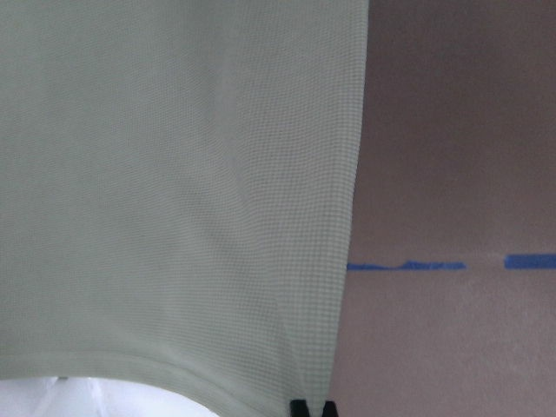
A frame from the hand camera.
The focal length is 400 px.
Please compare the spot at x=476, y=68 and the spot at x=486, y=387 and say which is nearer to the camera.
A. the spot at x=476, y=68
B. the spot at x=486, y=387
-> A. the spot at x=476, y=68
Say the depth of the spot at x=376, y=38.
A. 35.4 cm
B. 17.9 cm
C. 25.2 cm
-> C. 25.2 cm
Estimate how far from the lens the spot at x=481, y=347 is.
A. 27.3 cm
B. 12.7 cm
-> A. 27.3 cm
